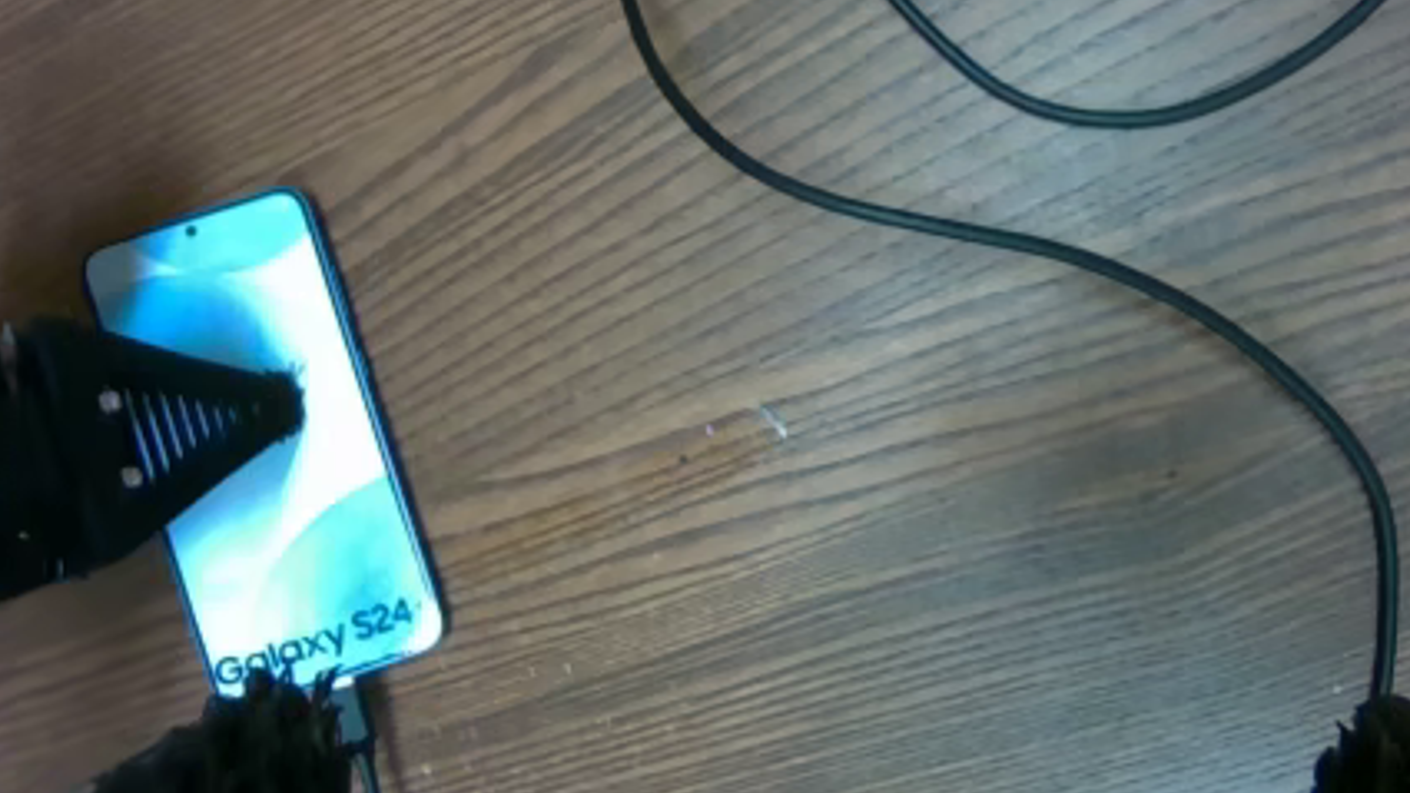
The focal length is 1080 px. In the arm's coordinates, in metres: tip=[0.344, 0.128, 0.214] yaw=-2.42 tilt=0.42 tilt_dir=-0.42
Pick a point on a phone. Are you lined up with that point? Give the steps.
Phone: at (303, 559)
Going straight down, the gripper lands at: (999, 436)
Error right in the image ≈ -0.228 m
Error up in the image ≈ -0.047 m
Image right, in the arm's axes = (cos(yaw), sin(yaw)) = (cos(-2.42), sin(-2.42)) = (-0.751, -0.661)
Image up, in the arm's axes = (-sin(yaw), cos(yaw)) = (0.661, -0.751)
Move = error right * image right + error up * image up = -0.228 * (-0.751, -0.661) + (-0.047) * (0.661, -0.751) = (0.140, 0.186) m
Goal = tip + move = (0.344, 0.128) + (0.140, 0.186) = (0.484, 0.314) m
Distance to move = sqrt(0.140^2 + 0.186^2) = 0.233 m
Lined up (within 0.02 m)? 0.233 >= 0.02, so no
